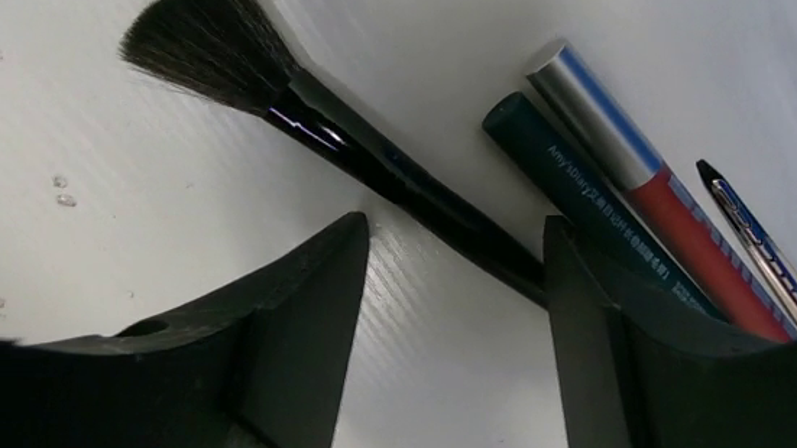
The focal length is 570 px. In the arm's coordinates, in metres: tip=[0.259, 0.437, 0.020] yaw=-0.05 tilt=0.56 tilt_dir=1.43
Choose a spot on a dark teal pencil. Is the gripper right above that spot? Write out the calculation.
Dark teal pencil: at (515, 125)
Spot straight below the gripper: (453, 226)
Error right in the image: about 0.015 m
Error up in the image: about 0.029 m
Image right, in the arm's axes = (cos(yaw), sin(yaw)) = (cos(-0.05), sin(-0.05)) = (0.999, -0.050)
Image up, in the arm's axes = (-sin(yaw), cos(yaw)) = (0.050, 0.999)
Move = error right * image right + error up * image up = 0.015 * (0.999, -0.050) + 0.029 * (0.050, 0.999) = (0.016, 0.028) m
New position = tip + move = (0.259, 0.437) + (0.016, 0.028) = (0.275, 0.465) m
Length of the move = sqrt(0.016^2 + 0.028^2) = 0.032 m
Lined up (within 0.02 m)? 0.032 >= 0.02, so no
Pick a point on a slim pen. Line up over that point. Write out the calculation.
Slim pen: at (796, 295)
Spot straight below the gripper: (453, 226)
Error right in the image: about 0.099 m
Error up in the image: about -0.026 m
Image right, in the arm's axes = (cos(yaw), sin(yaw)) = (cos(-0.05), sin(-0.05)) = (0.999, -0.050)
Image up, in the arm's axes = (-sin(yaw), cos(yaw)) = (0.050, 0.999)
Move = error right * image right + error up * image up = 0.099 * (0.999, -0.050) + (-0.026) * (0.050, 0.999) = (0.098, -0.031) m
New position = tip + move = (0.259, 0.437) + (0.098, -0.031) = (0.357, 0.406) m
Length of the move = sqrt(0.098^2 + (-0.031)^2) = 0.103 m
Lined up already (within 0.02 m)? 0.103 >= 0.02, so no
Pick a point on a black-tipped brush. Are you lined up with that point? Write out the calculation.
Black-tipped brush: at (207, 38)
Spot straight below the gripper: (453, 226)
Error right in the image: about -0.055 m
Error up in the image: about 0.049 m
Image right, in the arm's axes = (cos(yaw), sin(yaw)) = (cos(-0.05), sin(-0.05)) = (0.999, -0.050)
Image up, in the arm's axes = (-sin(yaw), cos(yaw)) = (0.050, 0.999)
Move = error right * image right + error up * image up = -0.055 * (0.999, -0.050) + 0.049 * (0.050, 0.999) = (-0.052, 0.052) m
New position = tip + move = (0.259, 0.437) + (-0.052, 0.052) = (0.207, 0.489) m
Length of the move = sqrt((-0.052)^2 + 0.052^2) = 0.074 m
Lined up (within 0.02 m)? 0.074 >= 0.02, so no
